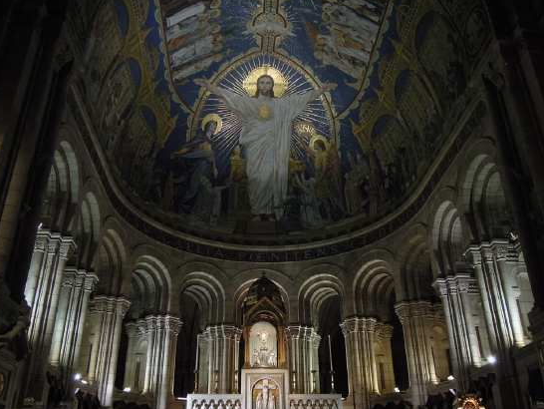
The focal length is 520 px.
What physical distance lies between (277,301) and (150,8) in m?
12.5

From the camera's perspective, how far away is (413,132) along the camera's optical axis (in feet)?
69.3

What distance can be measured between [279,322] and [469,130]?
10746mm

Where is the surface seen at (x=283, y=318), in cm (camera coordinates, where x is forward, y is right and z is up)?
(2177, 49, -485)

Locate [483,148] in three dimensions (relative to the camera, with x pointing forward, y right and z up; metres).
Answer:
(16.34, 6.68, 1.77)

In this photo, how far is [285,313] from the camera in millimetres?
22615

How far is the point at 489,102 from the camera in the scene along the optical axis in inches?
569

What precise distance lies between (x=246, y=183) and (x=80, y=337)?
1123cm

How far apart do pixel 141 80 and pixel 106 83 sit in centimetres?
253

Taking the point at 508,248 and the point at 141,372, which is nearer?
the point at 508,248

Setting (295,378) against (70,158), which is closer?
(70,158)

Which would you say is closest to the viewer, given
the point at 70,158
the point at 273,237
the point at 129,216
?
the point at 70,158

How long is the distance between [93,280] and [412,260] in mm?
12926

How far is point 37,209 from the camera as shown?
11.1m

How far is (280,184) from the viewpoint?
25667mm

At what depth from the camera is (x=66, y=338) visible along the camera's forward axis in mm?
16952

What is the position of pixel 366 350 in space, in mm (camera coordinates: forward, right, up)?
(22240, 4092, -6344)

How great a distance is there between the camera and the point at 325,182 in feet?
83.4

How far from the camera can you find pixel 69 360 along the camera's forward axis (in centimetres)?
1665

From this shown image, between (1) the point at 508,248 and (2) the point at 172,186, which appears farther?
(2) the point at 172,186

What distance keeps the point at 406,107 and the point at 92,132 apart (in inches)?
480

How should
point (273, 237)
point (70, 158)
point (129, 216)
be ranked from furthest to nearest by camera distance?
1. point (273, 237)
2. point (129, 216)
3. point (70, 158)

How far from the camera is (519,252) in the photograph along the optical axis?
1657cm
